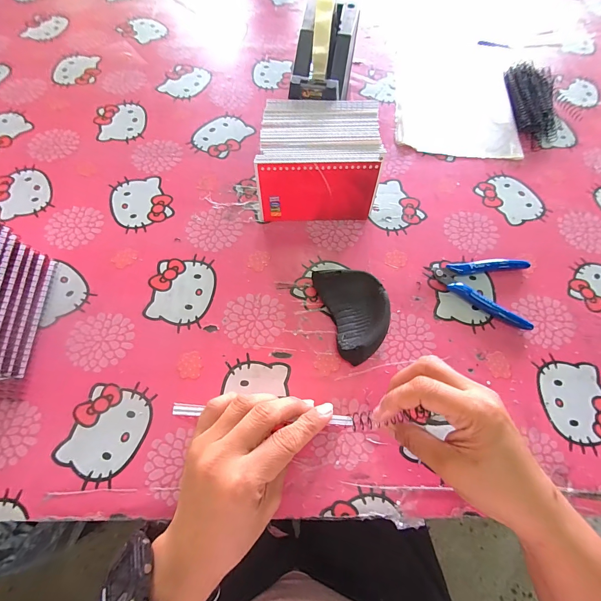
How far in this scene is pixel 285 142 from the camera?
33.2 cm

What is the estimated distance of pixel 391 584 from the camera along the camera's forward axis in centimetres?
31.2

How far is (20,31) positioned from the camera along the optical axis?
21.01 inches

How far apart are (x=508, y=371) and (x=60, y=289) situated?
0.49 metres

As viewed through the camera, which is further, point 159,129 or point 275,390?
point 159,129

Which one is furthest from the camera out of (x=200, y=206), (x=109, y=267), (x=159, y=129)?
(x=159, y=129)

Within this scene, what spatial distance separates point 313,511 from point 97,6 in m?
0.88

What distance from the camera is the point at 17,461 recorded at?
10.98 inches

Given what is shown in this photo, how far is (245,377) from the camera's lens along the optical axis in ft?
1.02

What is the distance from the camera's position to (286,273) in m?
0.36

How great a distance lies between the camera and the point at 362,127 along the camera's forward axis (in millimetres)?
346

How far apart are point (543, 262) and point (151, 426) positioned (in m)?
0.47

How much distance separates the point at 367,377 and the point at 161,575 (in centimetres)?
21.5

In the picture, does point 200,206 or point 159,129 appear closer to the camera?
point 200,206

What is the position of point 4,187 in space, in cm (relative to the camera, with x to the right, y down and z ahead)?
(-38.5, -14.7, 40.1)

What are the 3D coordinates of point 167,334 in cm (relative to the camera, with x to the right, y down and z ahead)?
(-14.1, 3.6, 32.6)

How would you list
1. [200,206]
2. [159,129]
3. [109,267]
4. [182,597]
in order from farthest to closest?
[159,129] → [200,206] → [109,267] → [182,597]

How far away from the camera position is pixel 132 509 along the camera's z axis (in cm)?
26.4

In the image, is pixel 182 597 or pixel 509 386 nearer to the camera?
pixel 182 597

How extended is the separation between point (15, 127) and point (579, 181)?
79.9cm

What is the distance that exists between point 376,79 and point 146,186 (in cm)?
40.5

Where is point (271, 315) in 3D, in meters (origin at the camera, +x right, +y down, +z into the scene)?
(-0.032, 0.016, 0.338)

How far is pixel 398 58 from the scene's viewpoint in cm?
53.7
